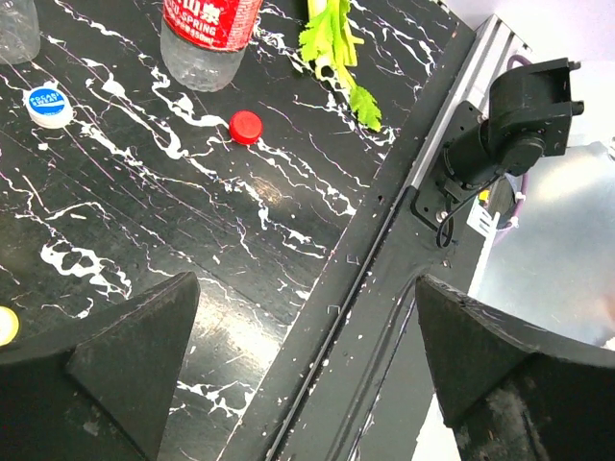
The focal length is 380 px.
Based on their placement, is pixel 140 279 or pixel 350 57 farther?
pixel 350 57

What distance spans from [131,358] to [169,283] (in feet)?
0.117

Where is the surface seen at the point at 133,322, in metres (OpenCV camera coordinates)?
(-0.046, 0.023, 0.097)

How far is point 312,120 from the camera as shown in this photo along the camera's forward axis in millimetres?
410

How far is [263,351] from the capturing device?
1.069ft

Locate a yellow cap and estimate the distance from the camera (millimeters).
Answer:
(5, 325), 254 millimeters

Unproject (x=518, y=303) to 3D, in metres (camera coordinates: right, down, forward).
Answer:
(0.255, 0.084, 0.452)

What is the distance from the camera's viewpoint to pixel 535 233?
1.633ft

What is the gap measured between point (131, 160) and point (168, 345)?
0.829 feet

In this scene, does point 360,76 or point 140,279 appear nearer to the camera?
point 140,279

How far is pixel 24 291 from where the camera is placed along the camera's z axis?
271mm

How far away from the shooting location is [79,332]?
8.5cm

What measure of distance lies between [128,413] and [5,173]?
285mm

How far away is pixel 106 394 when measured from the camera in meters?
0.084

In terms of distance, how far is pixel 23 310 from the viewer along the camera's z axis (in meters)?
0.269

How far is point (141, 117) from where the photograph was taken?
338 millimetres

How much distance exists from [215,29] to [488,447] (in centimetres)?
27.6

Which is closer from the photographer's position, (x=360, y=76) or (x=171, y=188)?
(x=171, y=188)
